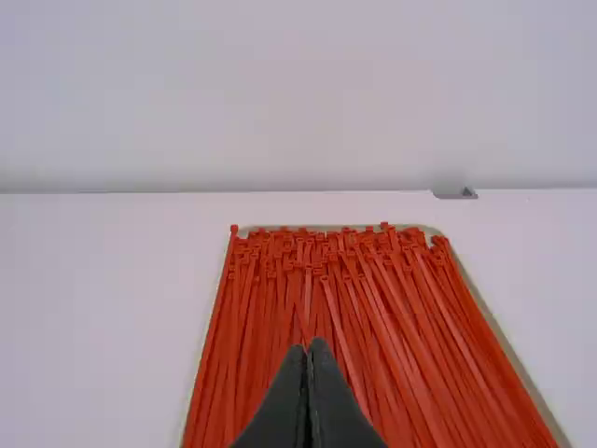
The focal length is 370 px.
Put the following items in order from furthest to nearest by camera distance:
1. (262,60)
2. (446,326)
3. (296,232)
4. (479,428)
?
(262,60), (296,232), (446,326), (479,428)

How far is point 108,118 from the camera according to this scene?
1.709 ft

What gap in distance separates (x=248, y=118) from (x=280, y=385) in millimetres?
504

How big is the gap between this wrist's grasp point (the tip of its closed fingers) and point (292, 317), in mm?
245

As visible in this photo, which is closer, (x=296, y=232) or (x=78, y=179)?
(x=296, y=232)

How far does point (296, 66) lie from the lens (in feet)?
1.634

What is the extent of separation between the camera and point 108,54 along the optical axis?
47.8 cm

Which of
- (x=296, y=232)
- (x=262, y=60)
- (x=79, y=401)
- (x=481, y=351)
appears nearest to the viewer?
(x=79, y=401)

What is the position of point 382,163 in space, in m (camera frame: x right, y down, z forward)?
(0.120, -0.100, 0.574)

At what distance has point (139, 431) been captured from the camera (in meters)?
0.254

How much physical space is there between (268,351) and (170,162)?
14.64 inches

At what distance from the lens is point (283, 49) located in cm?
48.7

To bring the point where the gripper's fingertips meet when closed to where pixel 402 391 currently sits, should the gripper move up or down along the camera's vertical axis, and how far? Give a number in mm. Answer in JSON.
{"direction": "down", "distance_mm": 89}

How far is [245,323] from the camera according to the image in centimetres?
32.9

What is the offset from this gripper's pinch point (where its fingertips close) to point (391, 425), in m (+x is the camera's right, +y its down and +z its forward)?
(0.059, 0.103, 0.157)

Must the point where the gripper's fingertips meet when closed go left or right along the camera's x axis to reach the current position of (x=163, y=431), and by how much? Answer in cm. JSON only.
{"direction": "left", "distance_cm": 10.1}

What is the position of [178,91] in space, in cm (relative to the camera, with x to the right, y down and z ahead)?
(-17.9, -19.1, 50.6)

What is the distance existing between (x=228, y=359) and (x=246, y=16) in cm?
41.6

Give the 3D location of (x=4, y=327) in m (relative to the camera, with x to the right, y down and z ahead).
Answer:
(-0.277, 0.091, 0.330)

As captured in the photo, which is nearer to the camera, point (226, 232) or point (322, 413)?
point (322, 413)

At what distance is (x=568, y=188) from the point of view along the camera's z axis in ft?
1.994

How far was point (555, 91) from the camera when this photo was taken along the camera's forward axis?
0.527 meters

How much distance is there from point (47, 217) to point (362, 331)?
0.446 metres

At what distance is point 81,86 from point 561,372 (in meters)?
0.640

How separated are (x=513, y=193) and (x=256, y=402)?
50.2 cm

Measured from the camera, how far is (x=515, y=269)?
40.9 centimetres

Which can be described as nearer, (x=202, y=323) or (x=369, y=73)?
(x=202, y=323)
